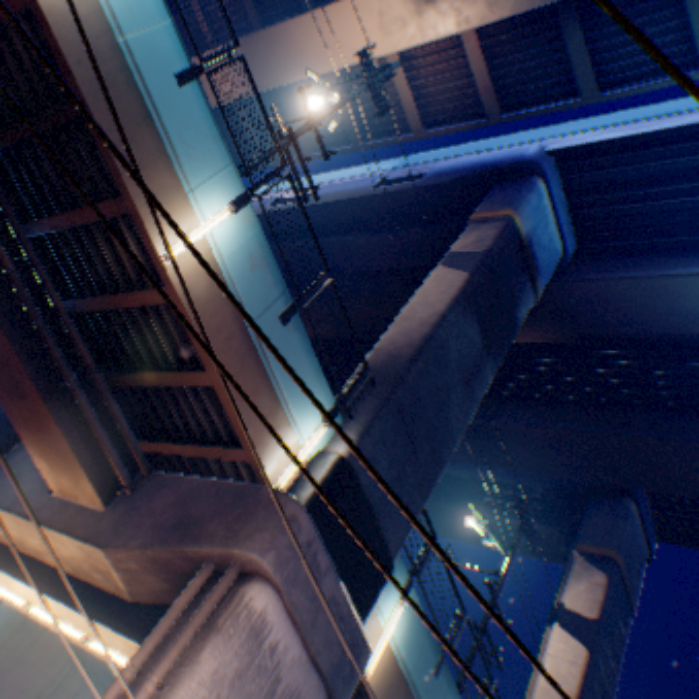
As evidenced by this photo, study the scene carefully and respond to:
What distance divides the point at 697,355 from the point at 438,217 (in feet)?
33.0

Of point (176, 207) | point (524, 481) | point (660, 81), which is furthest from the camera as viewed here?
point (524, 481)

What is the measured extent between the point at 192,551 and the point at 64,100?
816 cm

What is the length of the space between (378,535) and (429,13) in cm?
1496

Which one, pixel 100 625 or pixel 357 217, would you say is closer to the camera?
pixel 100 625

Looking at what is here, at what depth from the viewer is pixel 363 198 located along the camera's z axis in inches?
1014

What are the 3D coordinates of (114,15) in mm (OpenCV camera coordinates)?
(-3772, -5409, 9560)

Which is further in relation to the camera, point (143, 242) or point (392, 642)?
point (392, 642)

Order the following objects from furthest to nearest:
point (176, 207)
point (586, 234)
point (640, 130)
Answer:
point (586, 234), point (640, 130), point (176, 207)

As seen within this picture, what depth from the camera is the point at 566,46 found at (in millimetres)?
19958

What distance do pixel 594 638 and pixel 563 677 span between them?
1.86 metres

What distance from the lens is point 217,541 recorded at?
11953 millimetres

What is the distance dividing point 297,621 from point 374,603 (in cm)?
260

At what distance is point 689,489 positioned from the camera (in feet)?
91.0

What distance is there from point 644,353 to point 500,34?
13.0 m

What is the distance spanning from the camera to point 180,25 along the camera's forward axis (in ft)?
83.4

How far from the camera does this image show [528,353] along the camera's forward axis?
96.2ft

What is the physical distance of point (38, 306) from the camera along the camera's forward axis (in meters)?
12.3

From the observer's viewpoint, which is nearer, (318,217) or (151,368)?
(151,368)

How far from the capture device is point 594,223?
2471 centimetres

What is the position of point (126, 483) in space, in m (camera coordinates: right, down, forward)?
(-4.73, 2.78, 13.86)

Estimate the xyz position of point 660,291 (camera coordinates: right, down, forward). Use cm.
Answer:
(973, -209, 2339)

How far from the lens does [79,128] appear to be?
1011 centimetres
